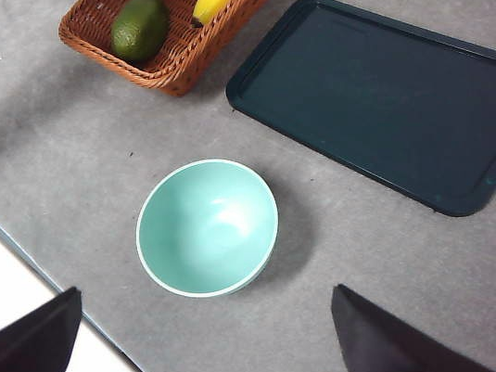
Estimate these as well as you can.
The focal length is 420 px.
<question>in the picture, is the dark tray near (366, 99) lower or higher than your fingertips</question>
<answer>higher</answer>
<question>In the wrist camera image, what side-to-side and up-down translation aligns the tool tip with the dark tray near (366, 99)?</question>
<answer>15.3 centimeters right and 1.6 centimeters up</answer>
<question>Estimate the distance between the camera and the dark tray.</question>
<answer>40.2 centimeters</answer>
